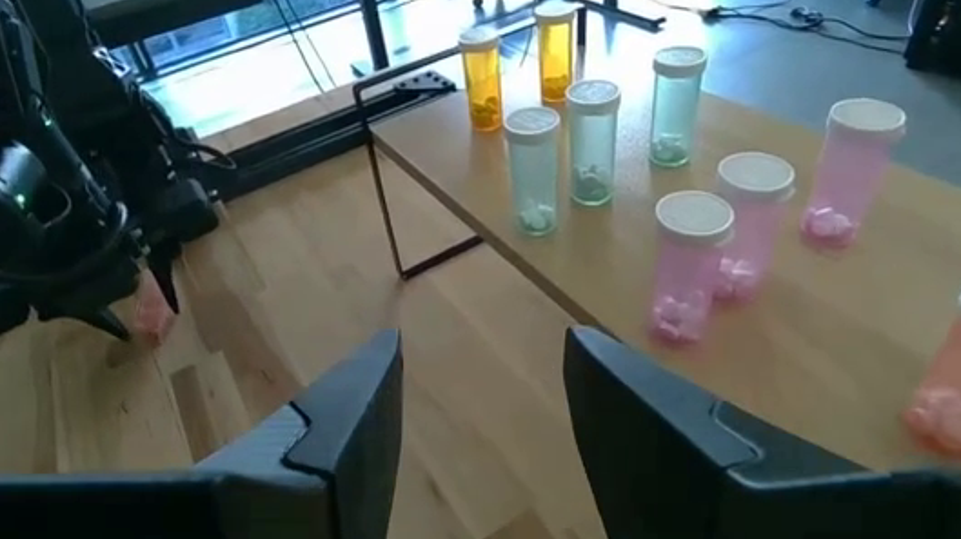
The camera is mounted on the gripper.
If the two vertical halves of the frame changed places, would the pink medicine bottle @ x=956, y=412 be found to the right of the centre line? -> no
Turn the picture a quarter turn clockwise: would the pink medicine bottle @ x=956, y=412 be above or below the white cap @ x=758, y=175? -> below
